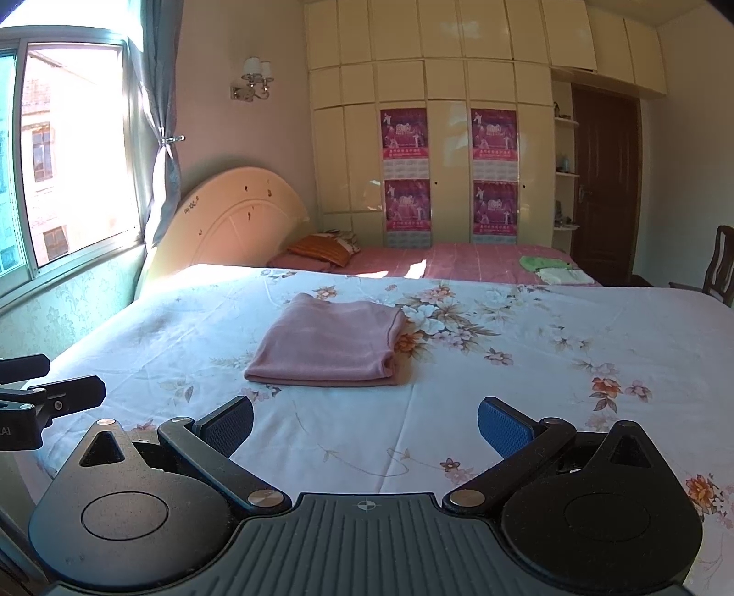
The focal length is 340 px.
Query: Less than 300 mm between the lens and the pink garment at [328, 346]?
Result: no
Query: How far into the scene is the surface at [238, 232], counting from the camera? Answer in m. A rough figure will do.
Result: about 1.73 m
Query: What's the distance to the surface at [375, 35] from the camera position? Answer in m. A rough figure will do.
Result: about 2.15 m
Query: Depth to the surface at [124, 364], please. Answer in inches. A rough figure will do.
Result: about 22 in
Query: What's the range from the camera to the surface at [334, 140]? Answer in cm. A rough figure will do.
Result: about 265 cm
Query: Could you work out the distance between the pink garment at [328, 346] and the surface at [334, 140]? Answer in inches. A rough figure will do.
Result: about 102 in
